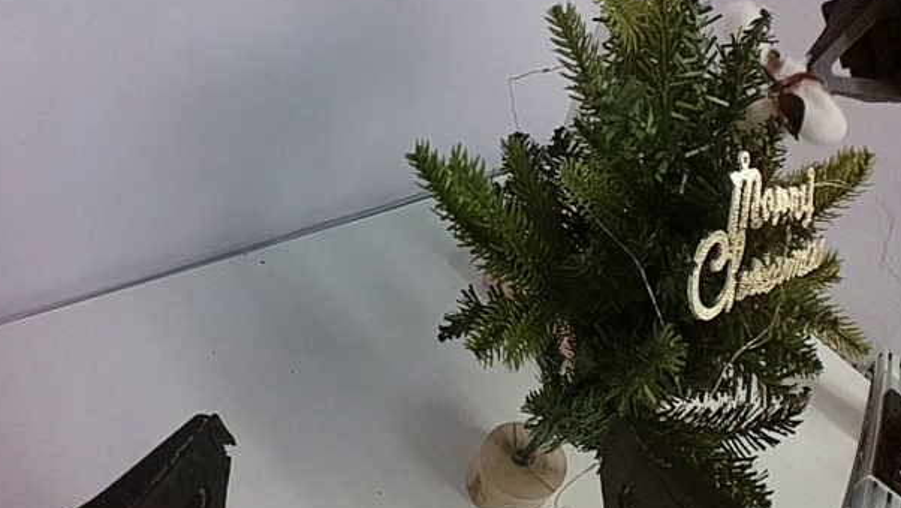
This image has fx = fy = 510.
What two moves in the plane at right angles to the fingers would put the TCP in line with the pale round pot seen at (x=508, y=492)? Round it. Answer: 3 inches right, 11 inches down
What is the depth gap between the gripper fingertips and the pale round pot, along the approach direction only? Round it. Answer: Roughly 6 inches
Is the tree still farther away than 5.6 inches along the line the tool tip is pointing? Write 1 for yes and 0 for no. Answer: 0
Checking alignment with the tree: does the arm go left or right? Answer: Right
